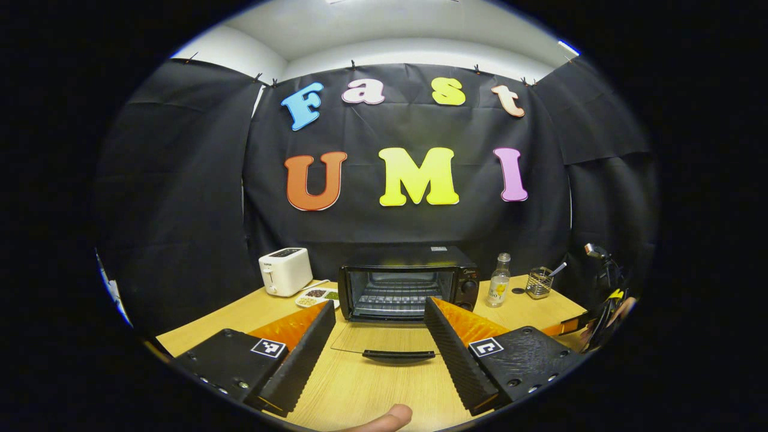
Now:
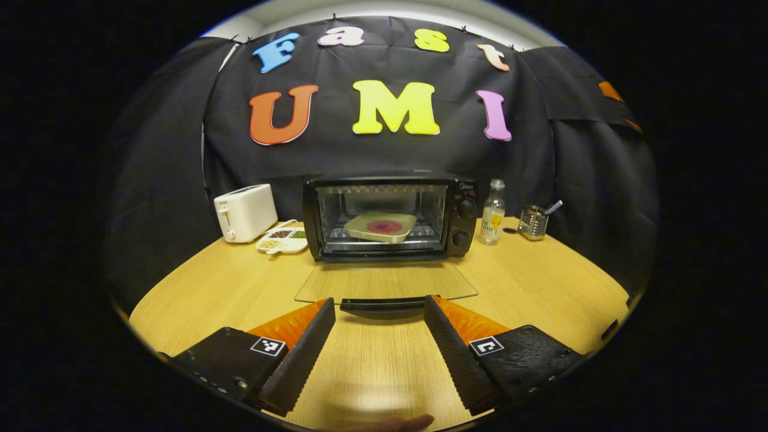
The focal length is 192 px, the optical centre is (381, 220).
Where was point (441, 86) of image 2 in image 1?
[460, 147]
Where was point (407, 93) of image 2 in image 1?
[428, 161]
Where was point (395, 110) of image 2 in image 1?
[418, 181]
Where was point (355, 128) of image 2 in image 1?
[382, 201]
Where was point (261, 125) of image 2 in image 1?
[297, 190]
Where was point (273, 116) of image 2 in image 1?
[308, 181]
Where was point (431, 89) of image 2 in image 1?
[450, 153]
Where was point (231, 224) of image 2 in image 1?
[274, 281]
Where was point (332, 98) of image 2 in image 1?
[360, 167]
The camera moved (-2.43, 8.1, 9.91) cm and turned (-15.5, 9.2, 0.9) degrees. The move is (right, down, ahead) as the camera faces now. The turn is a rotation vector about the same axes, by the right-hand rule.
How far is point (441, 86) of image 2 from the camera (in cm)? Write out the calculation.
Match in image 1: (460, 147)
Lens distortion: too large to triangulate
Depth by eye ≈ 58.2 cm
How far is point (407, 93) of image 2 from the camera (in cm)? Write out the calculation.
Match in image 1: (428, 161)
Lens distortion: too large to triangulate
Depth by eye ≈ 60.1 cm
